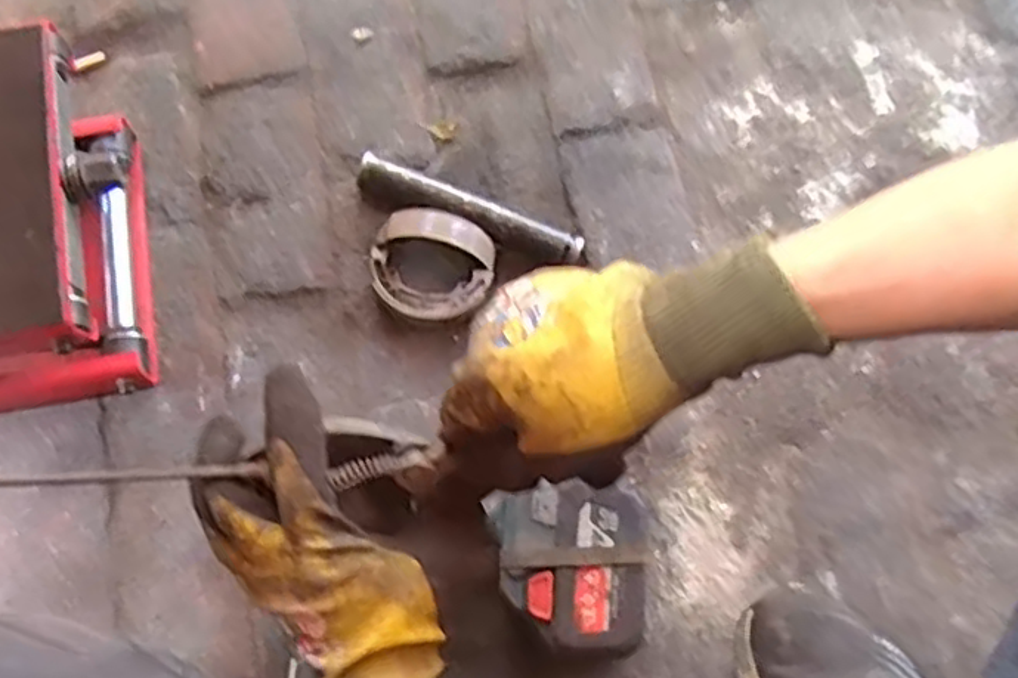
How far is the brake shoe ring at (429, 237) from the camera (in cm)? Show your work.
Endpoints: (368, 262), (496, 262)
Real size ≈ 10.3 cm
Size in pixels = 496 − 368 = 128 px
Focal length ≈ 850 px
Distance = focal length × real size / size in pixels = 850 × 10.3 / 128 = 68.4 cm
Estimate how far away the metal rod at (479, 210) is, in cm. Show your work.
Endpoints: (358, 172), (584, 261)
Real size ≈ 19.9 cm
Size in pixels = √((584 − 358)² + (261 − 172)²) = 243 px
Distance = focal length × real size / size in pixels = 850 × 19.9 / 243 = 69.6 cm
